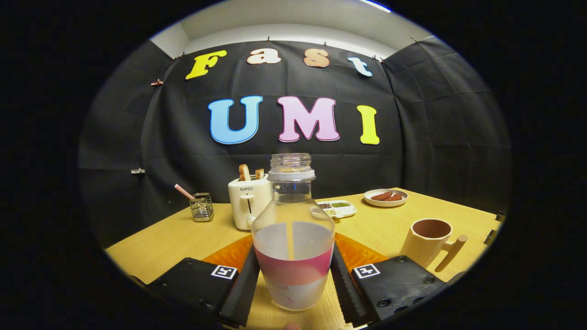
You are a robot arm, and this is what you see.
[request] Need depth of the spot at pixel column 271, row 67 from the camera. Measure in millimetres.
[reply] Approximately 705 millimetres.
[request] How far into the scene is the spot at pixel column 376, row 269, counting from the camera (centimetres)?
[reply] Roughly 6.3 centimetres from the viewpoint.
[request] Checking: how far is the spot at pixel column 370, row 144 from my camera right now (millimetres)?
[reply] Close to 873 millimetres.
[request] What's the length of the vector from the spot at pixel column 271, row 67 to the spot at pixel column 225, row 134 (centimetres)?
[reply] 56.7 centimetres
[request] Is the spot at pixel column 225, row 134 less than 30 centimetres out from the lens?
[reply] no
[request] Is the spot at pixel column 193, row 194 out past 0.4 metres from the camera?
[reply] yes
